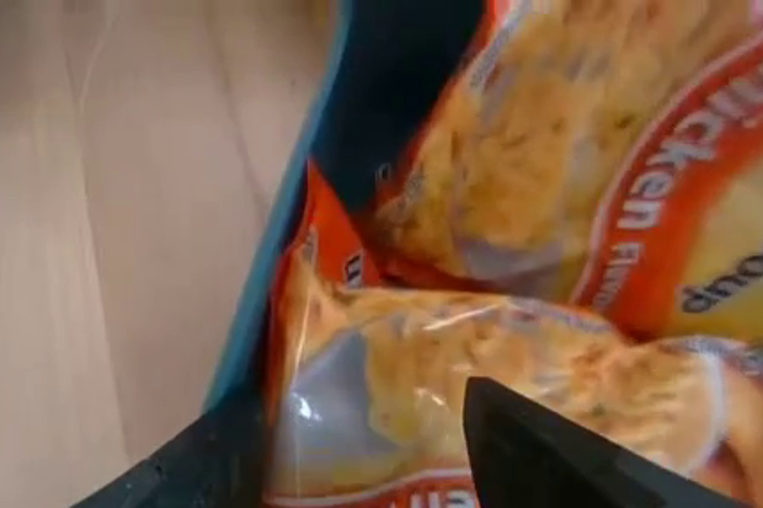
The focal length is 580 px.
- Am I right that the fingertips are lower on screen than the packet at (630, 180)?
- Yes.
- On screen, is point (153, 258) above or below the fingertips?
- Point (153, 258) appears above the fingertips in the camera image.
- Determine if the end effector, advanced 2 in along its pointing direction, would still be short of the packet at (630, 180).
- No
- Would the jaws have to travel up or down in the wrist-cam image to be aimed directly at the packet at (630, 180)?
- Should be up.
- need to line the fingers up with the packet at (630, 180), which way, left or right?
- From what I can see, right.
